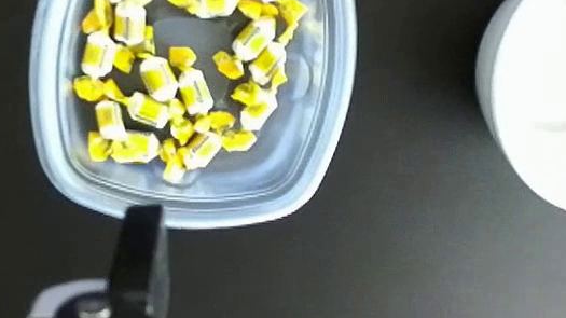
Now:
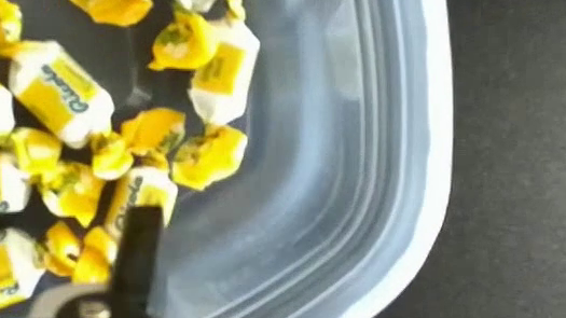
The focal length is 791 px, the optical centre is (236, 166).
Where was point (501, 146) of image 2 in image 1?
[358, 188]
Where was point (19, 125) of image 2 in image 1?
[175, 97]
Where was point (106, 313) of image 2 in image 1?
on the gripper
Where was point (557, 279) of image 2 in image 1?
[359, 256]
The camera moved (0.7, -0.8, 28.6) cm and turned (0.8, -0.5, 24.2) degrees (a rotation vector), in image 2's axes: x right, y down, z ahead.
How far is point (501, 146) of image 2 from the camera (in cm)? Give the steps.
Same point in image 1: (358, 188)
Lens distortion: small
Corrected for the turn = (358, 188) rotated by (-0.8, 0.5, -24.2) degrees = (365, 145)
Shift in x = 365 − 501 = -136 px
Pixels from centre = 365 − 236 = 129 px
Depth = (focal length × move right − pixels from centre × move ahead) / shift = (791 × 0.7 − 129 × 28.6) / (-136) = (553.7 − 3689.4) / (-136) = -3135.7 / (-136) = 23.1 cm
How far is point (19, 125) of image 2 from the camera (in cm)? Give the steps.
Same point in image 1: (175, 97)
Lens distortion: small
Corrected for the turn = (175, 97) rotated by (-0.8, 0.5, -24.2) degrees = (161, 137)
Shift in x = 161 − 19 = 142 px
Pixels from centre = 161 − 236 = -75 px
Depth = (focal length × move right − pixels from centre × move ahead) / shift = (791 × 0.7 − (-75) × 28.6) / 142 = (553.7 − (-2145)) / 142 = 2698.7 / 142 = 19.0 cm
